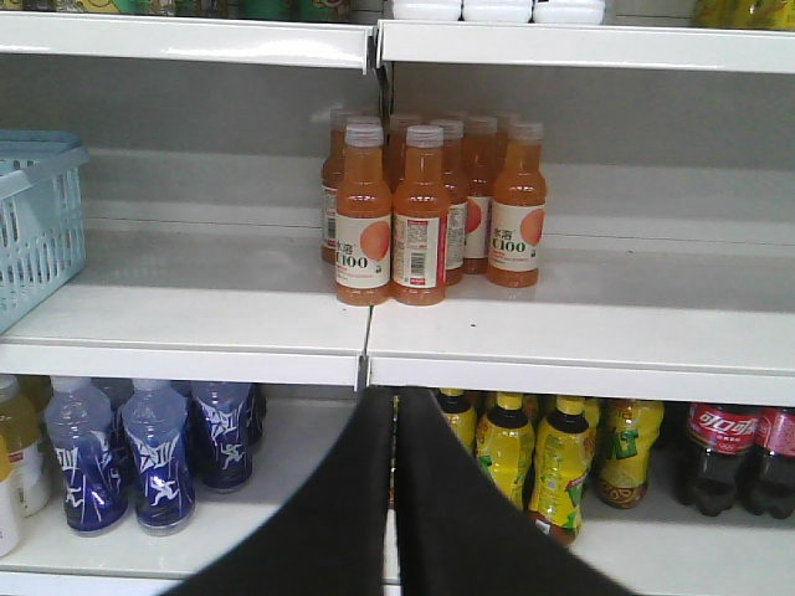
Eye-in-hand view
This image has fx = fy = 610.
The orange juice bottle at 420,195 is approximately 57 mm in width.
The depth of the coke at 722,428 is 765 mm.
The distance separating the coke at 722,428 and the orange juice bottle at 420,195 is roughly 478 mm.
